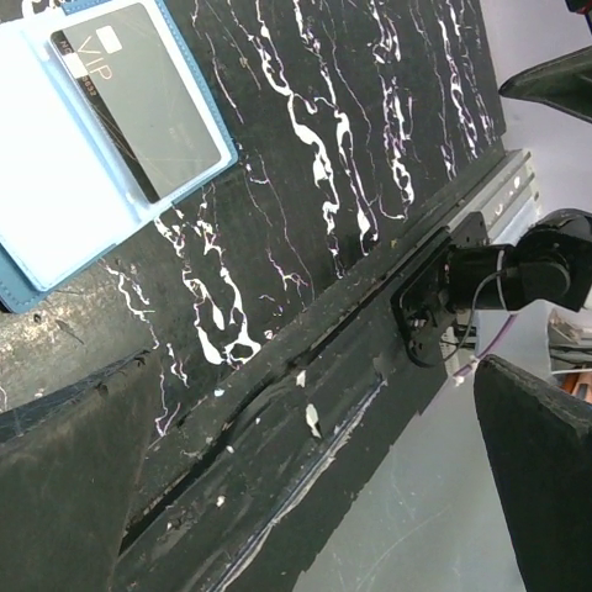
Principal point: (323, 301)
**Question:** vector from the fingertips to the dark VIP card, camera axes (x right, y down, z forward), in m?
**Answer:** (-0.098, -0.136, 0.102)

